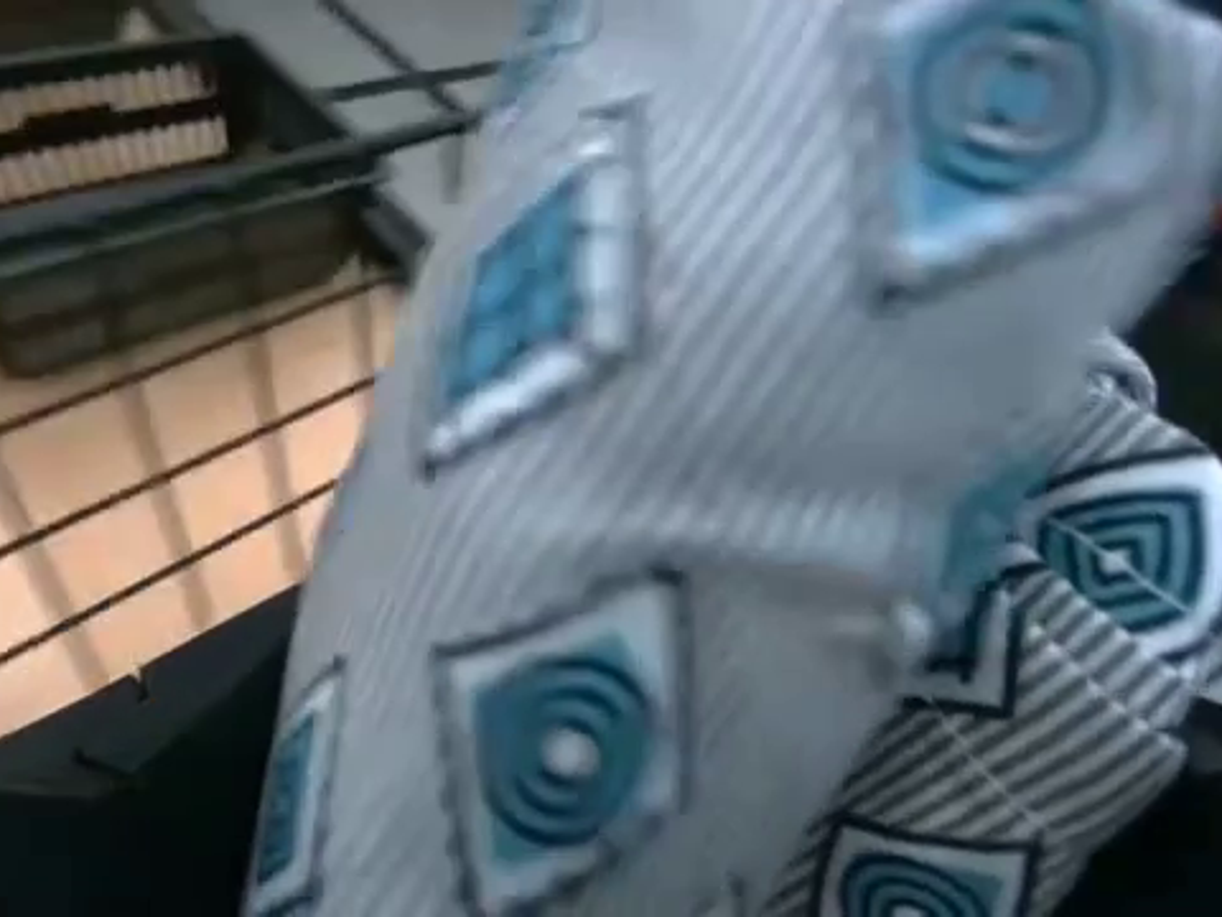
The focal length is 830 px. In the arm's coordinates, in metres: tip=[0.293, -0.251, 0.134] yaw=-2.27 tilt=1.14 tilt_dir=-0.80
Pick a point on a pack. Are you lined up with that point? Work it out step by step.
Pack: pixel (724, 459)
Spot straight below the gripper: (450, 913)
Gap right in the picture: about -0.009 m (as if seen from straight overhead; perspective puts the point's pixel right of the landing spot)
Gap up in the picture: about -0.027 m (as if seen from straight overhead; perspective puts the point's pixel above the landing spot)
Picture right, in the arm's axes = (cos(yaw), sin(yaw)) = (cos(-2.27), sin(-2.27)) = (-0.644, -0.765)
Picture up, in the arm's axes = (-sin(yaw), cos(yaw)) = (0.765, -0.644)
Move = gap right * picture right + gap up * picture up = -0.009 * (-0.644, -0.765) + (-0.027) * (0.765, -0.644) = (-0.015, 0.024) m
Goal = tip + move = (0.293, -0.251) + (-0.015, 0.024) = (0.278, -0.227) m
Length of the move = sqrt((-0.015)^2 + 0.024^2) = 0.028 m
Lined up (within 0.02 m)? 0.028 >= 0.02, so no
